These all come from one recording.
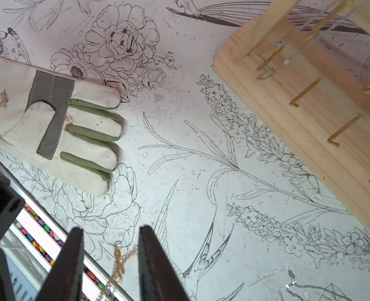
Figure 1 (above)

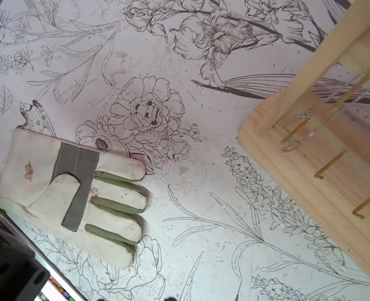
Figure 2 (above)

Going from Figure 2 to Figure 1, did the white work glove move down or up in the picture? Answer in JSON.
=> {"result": "up"}
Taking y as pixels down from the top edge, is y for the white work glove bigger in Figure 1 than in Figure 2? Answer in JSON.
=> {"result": "no"}
